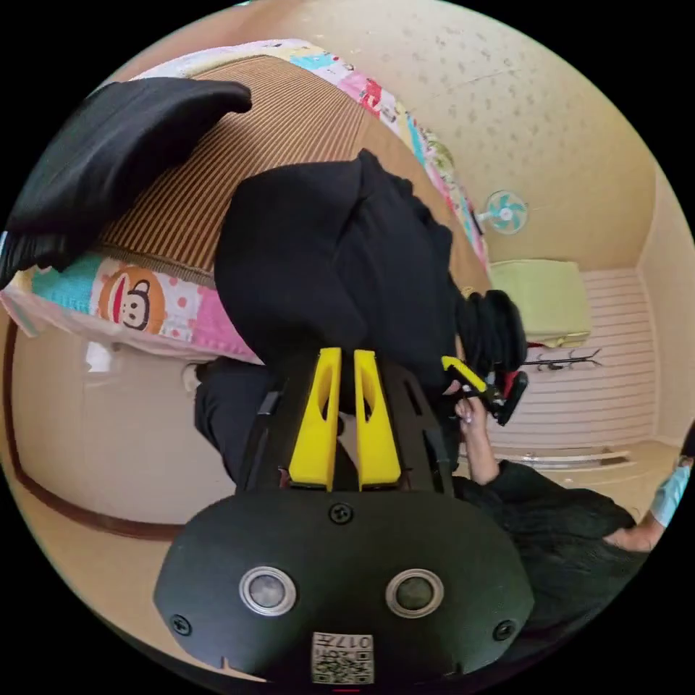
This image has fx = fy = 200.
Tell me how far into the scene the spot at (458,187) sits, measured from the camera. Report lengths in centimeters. 106.6
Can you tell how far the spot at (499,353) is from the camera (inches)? 24.8
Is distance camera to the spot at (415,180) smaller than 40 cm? no
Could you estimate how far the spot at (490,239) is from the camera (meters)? 1.705
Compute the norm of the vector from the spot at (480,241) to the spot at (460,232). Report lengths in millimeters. 672
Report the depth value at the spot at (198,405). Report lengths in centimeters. 22.6
